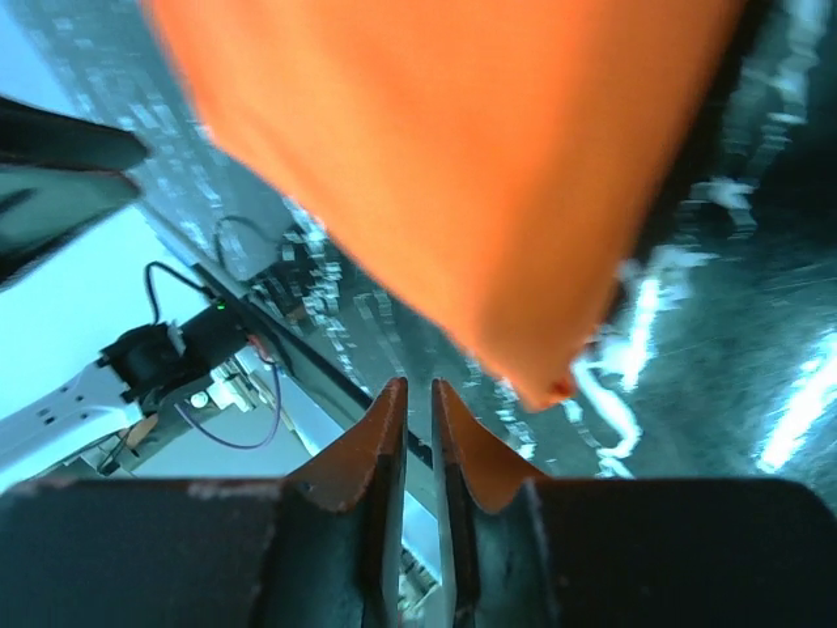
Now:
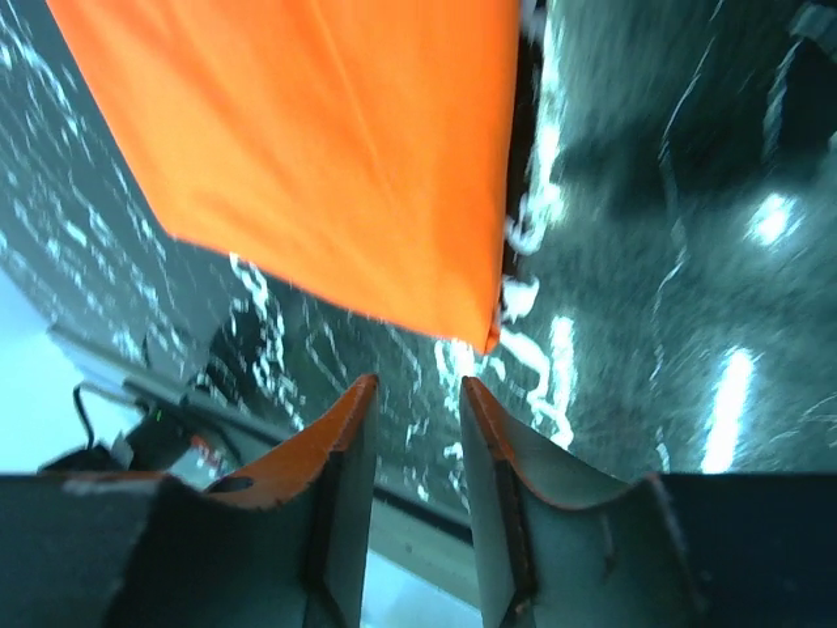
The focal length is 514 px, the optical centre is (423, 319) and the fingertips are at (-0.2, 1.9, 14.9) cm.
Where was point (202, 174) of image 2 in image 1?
[250, 94]
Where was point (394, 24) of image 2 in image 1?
out of view
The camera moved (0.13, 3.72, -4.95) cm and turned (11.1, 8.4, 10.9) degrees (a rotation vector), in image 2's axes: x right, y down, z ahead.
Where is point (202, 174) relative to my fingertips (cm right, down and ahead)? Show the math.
In image 1: (250, 94)
Lens distortion: small
Corrected for the turn = (250, 94) rotated by (-11.1, -8.4, -10.9) degrees = (143, 237)
Disparity in y = 237 - 174 = 63 px
Pixels from centre = 237 - 319 = -82 px
Depth = (focal length · move down - pixels from centre · move ahead) / disparity = (514 · 3.72 - (-82) · (-4.95)) / 63 = (1912.08 - 405.9) / 63 = 1506.18 / 63 = 23.9 cm
Right of the camera ≈ -10.4 cm
Down from the camera ≈ -6.8 cm
From the fingertips = (right, down, depth) - fingertips = (-10.4, -6.8, 23.9) - (-0.2, 1.9, 14.9) = (-10.2, -8.7, 9.0) cm
If I closed now, would that point be between the fingertips? no
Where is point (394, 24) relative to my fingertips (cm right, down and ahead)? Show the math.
In image 1: out of view, so can't triangulate
Depth by eye ≈ 13.5 cm
Right of the camera = (x - centre x) · depth / focal length = (394 - 423) · 13.5 / 514 = -0.8 cm
Down from the camera = (y - centre y) · depth / focal length = (24 - 319) · 13.5 / 514 = -7.7 cm
From the fingertips = (right, down, depth) - fingertips = (-0.8, -7.7, 13.5) - (-0.2, 1.9, 14.9) = (-0.6, -9.6, -1.4) cm
If I closed now, would that point be between the fingertips? no
